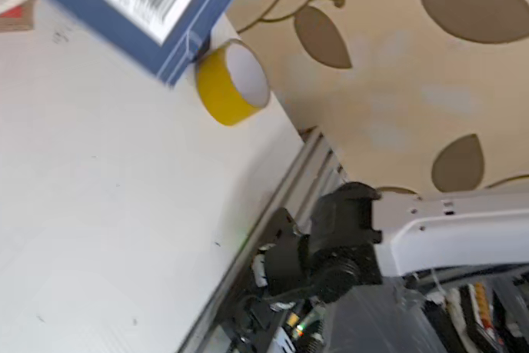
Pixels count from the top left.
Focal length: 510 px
Could you tell me the width of the yellow tape roll?
A) 9 cm
B) 4 cm
C) 2 cm
A
Estimate the camera's range to the yellow tape roll.
A) 60 cm
B) 38 cm
A
